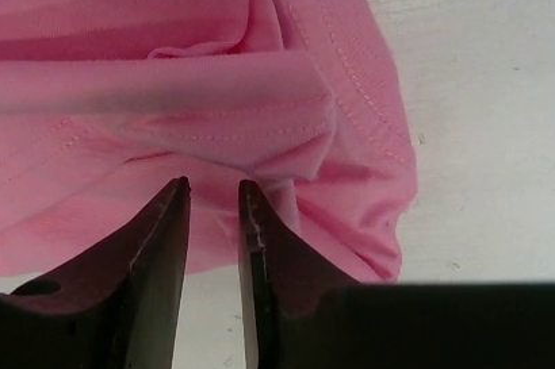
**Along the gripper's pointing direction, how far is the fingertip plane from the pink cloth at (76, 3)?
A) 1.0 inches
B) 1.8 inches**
B)

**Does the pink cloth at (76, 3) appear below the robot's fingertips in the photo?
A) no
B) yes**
A)

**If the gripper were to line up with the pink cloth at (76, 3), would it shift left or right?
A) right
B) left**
B)

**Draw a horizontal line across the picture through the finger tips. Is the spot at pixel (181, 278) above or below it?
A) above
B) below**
B)

